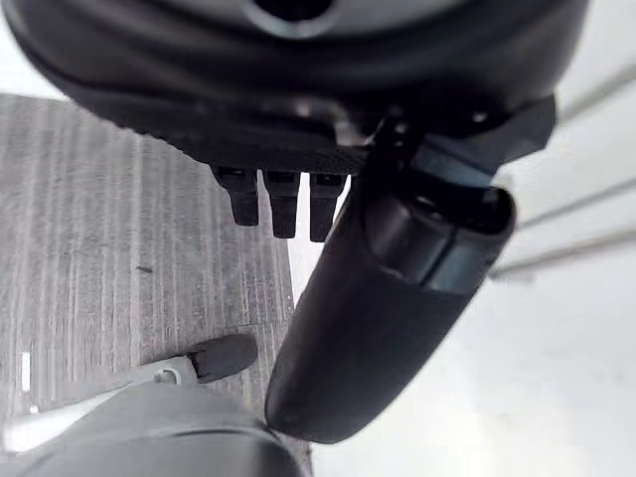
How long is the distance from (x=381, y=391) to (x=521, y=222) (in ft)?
0.377

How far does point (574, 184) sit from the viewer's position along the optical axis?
12.2 centimetres

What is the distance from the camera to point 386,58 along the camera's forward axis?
43 millimetres

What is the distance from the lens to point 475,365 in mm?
176

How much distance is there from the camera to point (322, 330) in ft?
0.219

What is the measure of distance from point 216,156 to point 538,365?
0.531 feet

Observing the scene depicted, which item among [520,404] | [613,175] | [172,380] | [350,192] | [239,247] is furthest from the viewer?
[239,247]

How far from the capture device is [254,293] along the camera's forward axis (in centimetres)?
60.5

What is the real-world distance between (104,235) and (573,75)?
0.665m

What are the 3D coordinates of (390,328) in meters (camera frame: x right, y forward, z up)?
(0.012, 0.061, -0.016)

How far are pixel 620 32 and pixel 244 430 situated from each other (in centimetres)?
23.1

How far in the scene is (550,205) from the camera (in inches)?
5.16

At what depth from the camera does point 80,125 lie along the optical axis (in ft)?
1.896

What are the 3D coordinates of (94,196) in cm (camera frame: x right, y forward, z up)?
(-43.4, 55.8, 9.7)

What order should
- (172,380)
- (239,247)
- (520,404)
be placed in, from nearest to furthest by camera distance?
(520,404), (172,380), (239,247)

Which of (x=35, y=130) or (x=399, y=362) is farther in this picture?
(x=35, y=130)

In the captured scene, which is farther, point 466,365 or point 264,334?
point 264,334

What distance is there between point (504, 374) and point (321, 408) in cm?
12.4

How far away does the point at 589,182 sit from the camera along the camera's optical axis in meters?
0.117

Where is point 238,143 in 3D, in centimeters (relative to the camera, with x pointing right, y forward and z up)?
(-1.9, 6.2, 2.2)

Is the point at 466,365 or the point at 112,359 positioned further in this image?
the point at 112,359

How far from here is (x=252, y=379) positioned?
1.837 ft

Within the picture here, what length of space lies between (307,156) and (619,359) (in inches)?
5.41
